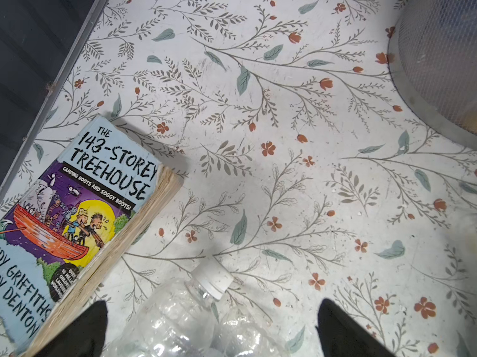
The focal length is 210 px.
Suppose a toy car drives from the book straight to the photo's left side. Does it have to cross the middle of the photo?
no
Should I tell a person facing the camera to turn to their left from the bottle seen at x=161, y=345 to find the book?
no
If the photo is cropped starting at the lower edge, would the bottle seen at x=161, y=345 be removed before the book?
yes
